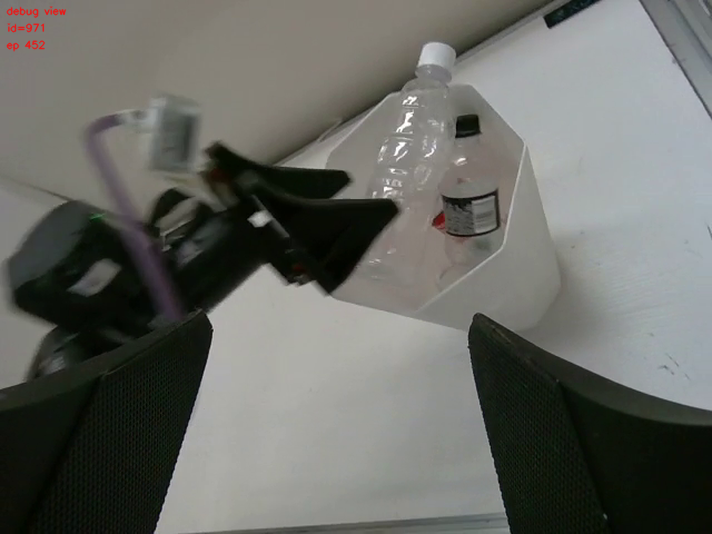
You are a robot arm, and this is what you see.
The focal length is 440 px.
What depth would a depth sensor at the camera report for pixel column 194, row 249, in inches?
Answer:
12.0 inches.
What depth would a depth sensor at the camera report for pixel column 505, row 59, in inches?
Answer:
27.6 inches.
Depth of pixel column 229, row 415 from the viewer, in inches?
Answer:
32.7 inches.
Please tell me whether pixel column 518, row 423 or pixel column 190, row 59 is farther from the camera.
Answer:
Pixel column 190, row 59.
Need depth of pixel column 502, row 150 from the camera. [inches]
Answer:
15.8 inches.
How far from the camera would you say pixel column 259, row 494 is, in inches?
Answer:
29.1 inches.
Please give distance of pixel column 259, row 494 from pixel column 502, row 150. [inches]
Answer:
26.3 inches.
